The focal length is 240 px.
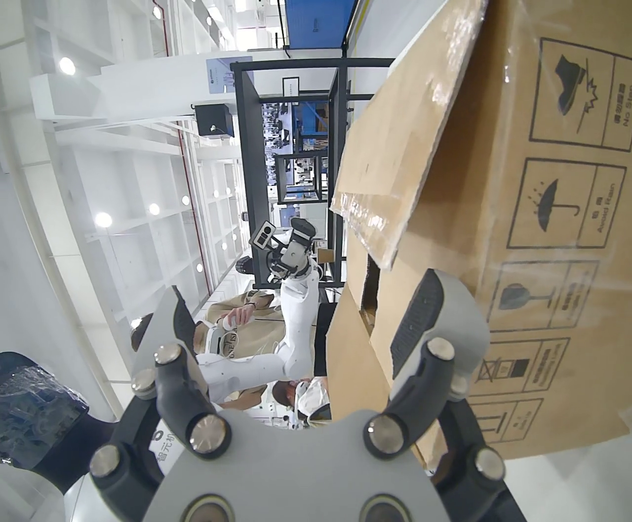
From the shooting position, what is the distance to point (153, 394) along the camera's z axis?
7.3 centimetres

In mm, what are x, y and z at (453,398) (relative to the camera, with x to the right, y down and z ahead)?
(47, 45, 75)

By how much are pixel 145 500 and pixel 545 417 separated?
7.55 inches

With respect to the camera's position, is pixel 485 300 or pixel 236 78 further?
pixel 236 78

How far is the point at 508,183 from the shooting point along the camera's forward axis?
86 millimetres

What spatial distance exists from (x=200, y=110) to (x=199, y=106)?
0.057m

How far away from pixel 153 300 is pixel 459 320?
200.43 inches

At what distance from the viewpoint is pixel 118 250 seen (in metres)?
3.655

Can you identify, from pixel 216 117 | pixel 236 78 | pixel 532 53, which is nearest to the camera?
pixel 532 53

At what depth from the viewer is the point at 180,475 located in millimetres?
49

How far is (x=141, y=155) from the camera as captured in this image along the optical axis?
13.299 feet

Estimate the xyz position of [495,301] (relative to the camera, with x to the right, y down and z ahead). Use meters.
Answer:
(0.080, 0.019, 0.098)

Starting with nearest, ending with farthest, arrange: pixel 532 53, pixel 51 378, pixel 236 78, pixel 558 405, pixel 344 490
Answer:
pixel 344 490 → pixel 532 53 → pixel 558 405 → pixel 51 378 → pixel 236 78

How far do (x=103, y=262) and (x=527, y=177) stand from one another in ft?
14.865

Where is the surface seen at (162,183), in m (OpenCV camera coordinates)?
(-2.826, -1.435, 4.536)

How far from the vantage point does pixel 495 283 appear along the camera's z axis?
0.098 m

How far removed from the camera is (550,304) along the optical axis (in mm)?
98

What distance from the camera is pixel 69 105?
2624 mm

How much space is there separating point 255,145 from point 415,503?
3.269ft

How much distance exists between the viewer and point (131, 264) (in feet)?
12.740

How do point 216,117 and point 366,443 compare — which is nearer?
point 366,443

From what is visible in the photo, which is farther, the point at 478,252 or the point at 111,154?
the point at 111,154

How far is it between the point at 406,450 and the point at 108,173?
4852 mm
